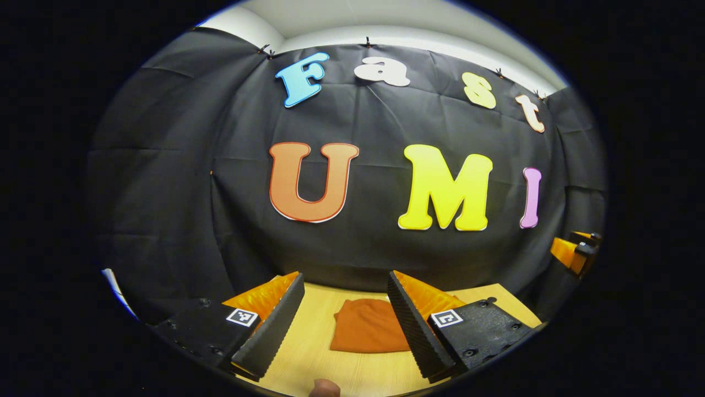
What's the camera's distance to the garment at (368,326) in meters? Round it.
0.45
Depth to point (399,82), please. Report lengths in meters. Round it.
0.42
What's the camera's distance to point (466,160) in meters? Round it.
0.43
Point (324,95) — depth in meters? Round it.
0.44
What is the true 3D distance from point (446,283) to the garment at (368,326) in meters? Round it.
0.31
